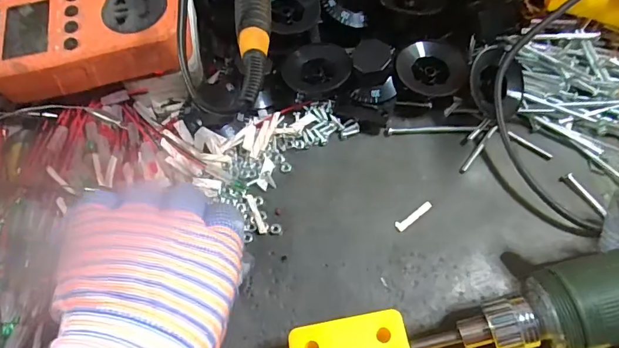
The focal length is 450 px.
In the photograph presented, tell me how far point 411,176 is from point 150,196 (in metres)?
0.171

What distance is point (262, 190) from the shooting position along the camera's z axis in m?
0.305

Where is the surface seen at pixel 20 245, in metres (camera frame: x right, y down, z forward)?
(-0.179, 0.044, 0.276)

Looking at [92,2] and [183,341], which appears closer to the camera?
[183,341]

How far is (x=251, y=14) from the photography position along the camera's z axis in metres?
0.239

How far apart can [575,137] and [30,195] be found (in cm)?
36.7

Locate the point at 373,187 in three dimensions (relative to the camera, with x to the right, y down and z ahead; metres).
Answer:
(0.044, 0.009, 0.305)

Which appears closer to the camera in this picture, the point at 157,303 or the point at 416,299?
the point at 157,303

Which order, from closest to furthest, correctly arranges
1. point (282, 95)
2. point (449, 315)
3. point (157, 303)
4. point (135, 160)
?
point (157, 303) < point (449, 315) < point (135, 160) < point (282, 95)

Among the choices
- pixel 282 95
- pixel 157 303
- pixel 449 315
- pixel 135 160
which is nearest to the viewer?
pixel 157 303

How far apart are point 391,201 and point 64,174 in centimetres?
21.5

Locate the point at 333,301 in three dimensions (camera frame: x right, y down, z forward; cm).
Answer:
(1.5, 7.9, 27.6)

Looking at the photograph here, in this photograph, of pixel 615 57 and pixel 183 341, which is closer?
pixel 183 341

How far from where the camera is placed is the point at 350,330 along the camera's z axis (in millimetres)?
228

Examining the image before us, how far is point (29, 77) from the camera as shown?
0.282m

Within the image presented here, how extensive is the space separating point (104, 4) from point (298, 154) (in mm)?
160

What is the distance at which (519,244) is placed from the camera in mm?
287

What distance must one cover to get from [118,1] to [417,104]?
0.710ft

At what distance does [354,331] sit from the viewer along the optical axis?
0.745 feet

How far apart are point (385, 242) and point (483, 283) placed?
6.5 centimetres

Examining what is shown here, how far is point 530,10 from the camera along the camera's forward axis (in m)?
0.338

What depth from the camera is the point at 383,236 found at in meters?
0.291

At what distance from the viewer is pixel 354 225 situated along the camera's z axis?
294mm
